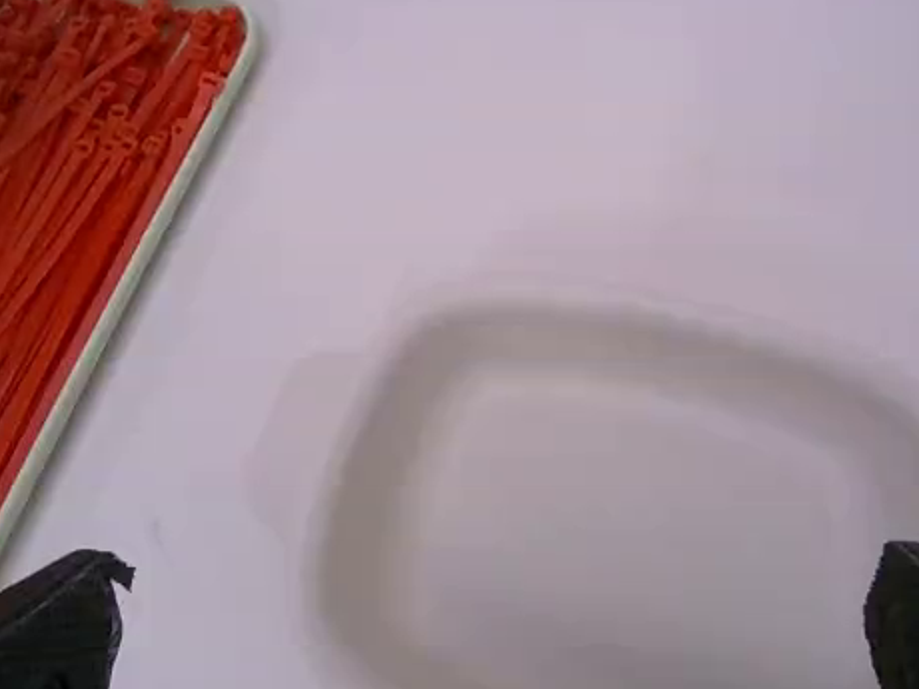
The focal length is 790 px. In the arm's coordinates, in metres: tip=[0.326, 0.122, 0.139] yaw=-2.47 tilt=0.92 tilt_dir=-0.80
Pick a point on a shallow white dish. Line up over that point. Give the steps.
Shallow white dish: at (632, 498)
Spot straight below the gripper: (571, 655)
Gap right in the picture ≈ 0.023 m
Gap up in the picture ≈ 0.050 m
Picture right, in the arm's axes = (cos(yaw), sin(yaw)) = (cos(-2.47), sin(-2.47)) = (-0.783, -0.622)
Picture up, in the arm's axes = (-sin(yaw), cos(yaw)) = (0.622, -0.783)
Move = gap right · picture right + gap up · picture up = 0.023 · (-0.783, -0.622) + 0.050 · (0.622, -0.783) = (0.013, -0.053) m
Target = tip + move = (0.326, 0.122) + (0.013, -0.053) = (0.339, 0.069) m
Length of the move = √(0.013² + (-0.053)²) = 0.055 m
Lined up before moving (within 0.02 m)? 0.055 ≥ 0.02, so no
